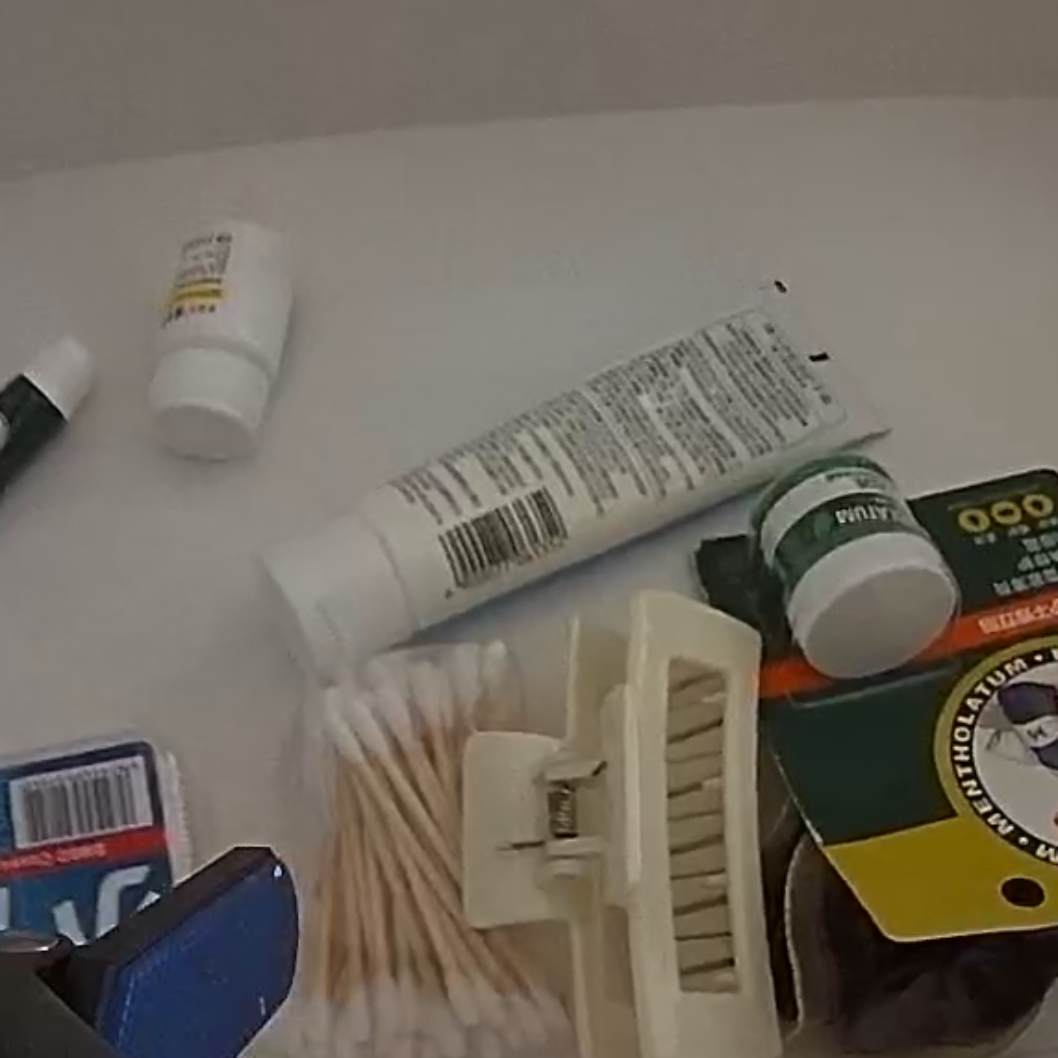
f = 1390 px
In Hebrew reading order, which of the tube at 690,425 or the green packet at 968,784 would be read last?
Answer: The tube.
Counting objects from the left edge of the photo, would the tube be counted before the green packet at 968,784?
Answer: Yes.
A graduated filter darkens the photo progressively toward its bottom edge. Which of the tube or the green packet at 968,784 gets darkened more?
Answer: The green packet.
